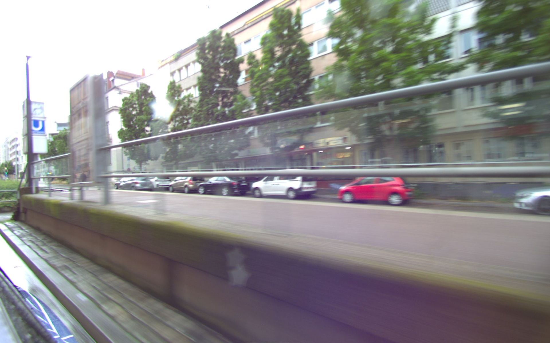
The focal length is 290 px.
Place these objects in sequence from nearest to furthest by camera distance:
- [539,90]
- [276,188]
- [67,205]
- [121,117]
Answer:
[67,205] → [539,90] → [276,188] → [121,117]

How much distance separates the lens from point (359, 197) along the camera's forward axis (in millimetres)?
14251

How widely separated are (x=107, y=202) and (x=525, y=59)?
18.7 feet

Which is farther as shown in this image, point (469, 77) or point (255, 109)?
point (255, 109)

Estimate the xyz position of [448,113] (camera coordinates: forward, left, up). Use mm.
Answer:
(17373, -10817, 3412)

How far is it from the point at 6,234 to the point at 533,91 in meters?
19.4

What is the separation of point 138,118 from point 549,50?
40.4m

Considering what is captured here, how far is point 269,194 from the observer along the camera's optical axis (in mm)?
17917

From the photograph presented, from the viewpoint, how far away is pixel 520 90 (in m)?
12.8

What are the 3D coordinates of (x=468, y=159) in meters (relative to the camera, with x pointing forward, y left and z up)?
(1.36, -0.94, 0.05)

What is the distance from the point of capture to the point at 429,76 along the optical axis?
1.43 metres

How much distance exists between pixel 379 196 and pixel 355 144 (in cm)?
1278

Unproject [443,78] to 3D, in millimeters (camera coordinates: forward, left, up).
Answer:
(1388, -839, 436)

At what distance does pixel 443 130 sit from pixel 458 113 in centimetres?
116

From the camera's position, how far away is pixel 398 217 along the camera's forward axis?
8562 millimetres

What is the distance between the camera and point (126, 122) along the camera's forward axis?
3521 centimetres

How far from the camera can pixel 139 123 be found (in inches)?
1366

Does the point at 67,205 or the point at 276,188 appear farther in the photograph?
the point at 276,188

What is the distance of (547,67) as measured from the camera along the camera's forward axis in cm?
118

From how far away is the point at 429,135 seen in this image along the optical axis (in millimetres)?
1498

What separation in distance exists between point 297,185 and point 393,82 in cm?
1514

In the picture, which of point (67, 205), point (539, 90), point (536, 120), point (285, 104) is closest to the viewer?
point (285, 104)

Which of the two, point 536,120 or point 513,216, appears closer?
point 513,216
